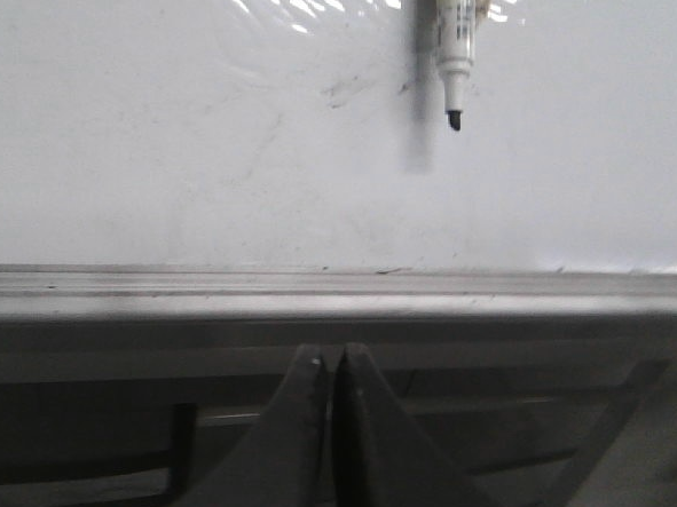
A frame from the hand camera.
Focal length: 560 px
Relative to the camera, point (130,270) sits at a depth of 20.0 cm.
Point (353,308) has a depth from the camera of 21.6 cm.
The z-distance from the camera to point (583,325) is 24.4 cm.
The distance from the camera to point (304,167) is 21.8 cm.
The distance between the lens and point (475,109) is 23.8 cm.
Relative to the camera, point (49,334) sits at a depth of 19.2 cm.
